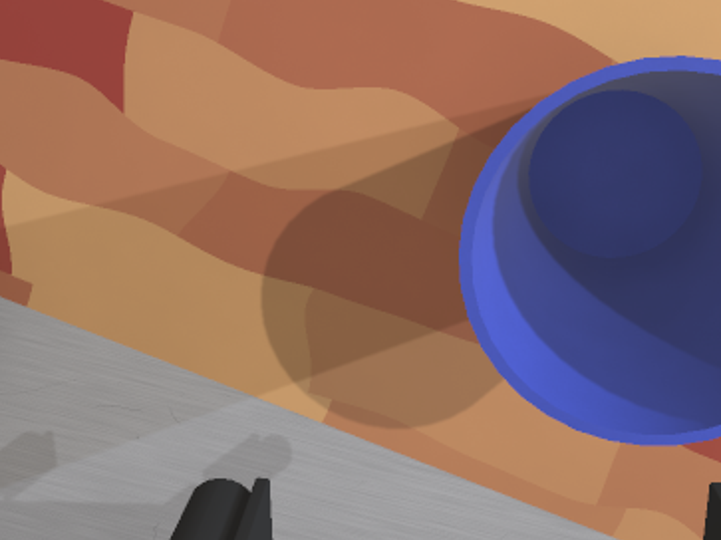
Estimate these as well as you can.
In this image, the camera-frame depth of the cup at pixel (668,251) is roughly 29 centimeters.
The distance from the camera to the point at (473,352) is 32 centimeters.
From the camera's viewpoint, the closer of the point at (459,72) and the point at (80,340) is the point at (459,72).
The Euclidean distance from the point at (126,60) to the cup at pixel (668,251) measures 20 centimeters.
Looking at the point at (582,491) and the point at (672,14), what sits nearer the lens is the point at (672,14).
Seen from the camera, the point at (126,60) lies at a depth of 31 centimeters.
